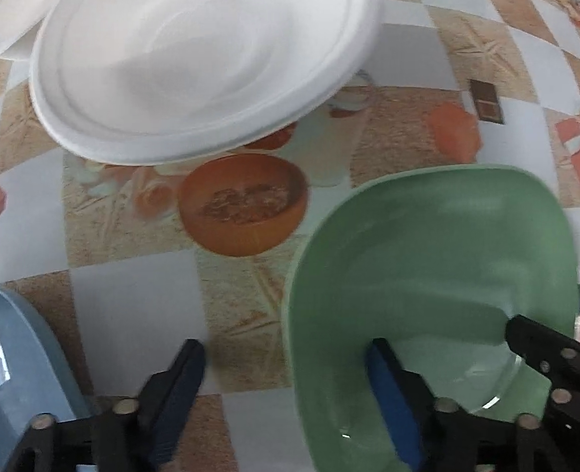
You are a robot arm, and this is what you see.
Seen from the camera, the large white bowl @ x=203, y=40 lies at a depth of 9.1 cm.
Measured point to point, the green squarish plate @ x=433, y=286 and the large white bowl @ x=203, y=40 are 12.8 cm apart.
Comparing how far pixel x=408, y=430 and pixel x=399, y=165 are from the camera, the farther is pixel x=399, y=165.
